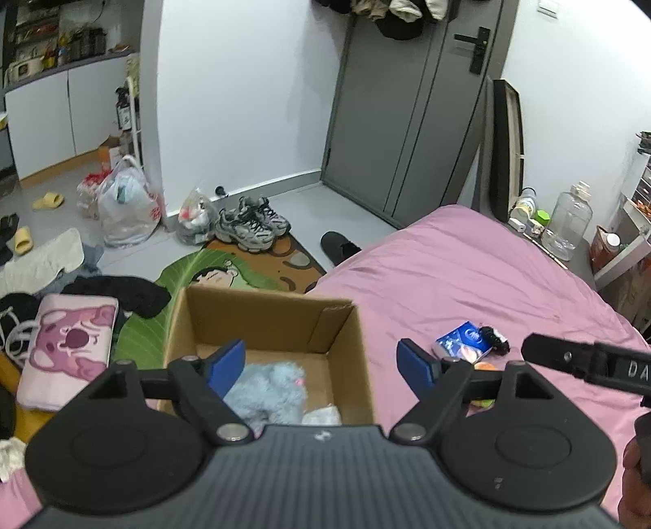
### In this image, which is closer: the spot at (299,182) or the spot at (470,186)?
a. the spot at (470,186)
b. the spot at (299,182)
a.

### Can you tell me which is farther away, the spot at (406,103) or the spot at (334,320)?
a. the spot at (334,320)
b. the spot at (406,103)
b.

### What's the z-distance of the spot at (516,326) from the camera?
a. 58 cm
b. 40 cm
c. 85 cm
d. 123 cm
b.

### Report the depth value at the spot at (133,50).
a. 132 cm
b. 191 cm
a.

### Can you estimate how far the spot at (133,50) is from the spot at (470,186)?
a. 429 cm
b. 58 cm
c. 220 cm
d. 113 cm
c.

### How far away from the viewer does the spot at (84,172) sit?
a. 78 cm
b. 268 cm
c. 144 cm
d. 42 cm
c.

